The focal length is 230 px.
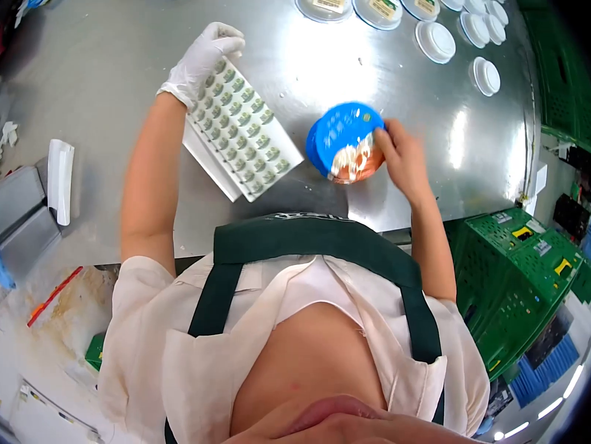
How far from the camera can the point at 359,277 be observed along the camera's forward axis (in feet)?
0.752

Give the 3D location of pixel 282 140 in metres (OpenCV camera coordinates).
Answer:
(-0.016, -0.106, 0.284)

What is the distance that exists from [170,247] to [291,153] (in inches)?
8.63

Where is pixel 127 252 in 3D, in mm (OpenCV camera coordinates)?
(-210, 38, 226)

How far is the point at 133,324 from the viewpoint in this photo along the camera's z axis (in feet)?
0.486

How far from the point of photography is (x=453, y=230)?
0.629 m

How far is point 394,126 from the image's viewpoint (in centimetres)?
28.9

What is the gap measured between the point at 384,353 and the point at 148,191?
0.981 ft

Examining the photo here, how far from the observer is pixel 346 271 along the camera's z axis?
23.2 cm

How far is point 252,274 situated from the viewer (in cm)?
21.7

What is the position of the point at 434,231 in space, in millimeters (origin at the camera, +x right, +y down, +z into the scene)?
(212, 13, 299)

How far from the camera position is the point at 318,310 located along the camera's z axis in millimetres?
181

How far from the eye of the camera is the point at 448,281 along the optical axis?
303mm

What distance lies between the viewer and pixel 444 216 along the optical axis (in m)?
0.535
